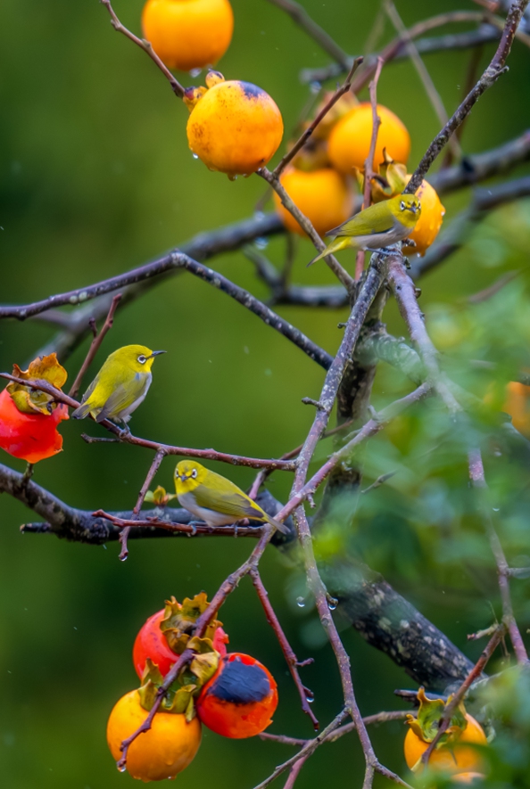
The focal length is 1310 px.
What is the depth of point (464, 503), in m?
0.689
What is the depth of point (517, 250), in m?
0.652
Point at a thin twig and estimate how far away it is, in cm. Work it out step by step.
Pixel: (369, 160)
Edge pixels: (357, 281), (380, 58)
Size in pixels = sqrt((380 - 357)**2 + (281 - 58)**2) = 224 px
Physical size ~ 19.5 cm
Distance = focal length * physical size / size in pixels = 1310 * 19.5 / 224 = 114.0 cm
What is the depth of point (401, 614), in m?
1.202
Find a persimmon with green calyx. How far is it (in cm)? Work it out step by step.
Pixel: (233, 126)
Edge pixels: (193, 87), (266, 163)
Size in pixels = sqrt((266 - 193)**2 + (163 - 87)**2) = 105 px
Physical size ~ 8.1 cm
Distance = focal length * physical size / size in pixels = 1310 * 8.1 / 105 = 101.1 cm
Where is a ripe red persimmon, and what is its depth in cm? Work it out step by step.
Pixel: (161, 647)
Edge pixels: (133, 648), (227, 639)
Size in pixels = sqrt((227 - 133)**2 + (648 - 639)**2) = 94 px
Physical size ~ 6.9 cm
Distance = focal length * physical size / size in pixels = 1310 * 6.9 / 94 = 96.2 cm
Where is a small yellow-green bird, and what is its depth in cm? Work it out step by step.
Pixel: (215, 497)
Edge pixels: (175, 476), (285, 533)
Size in pixels = sqrt((285 - 175)**2 + (533 - 476)**2) = 124 px
Physical size ~ 9.4 cm
Distance = focal length * physical size / size in pixels = 1310 * 9.4 / 124 = 99.3 cm
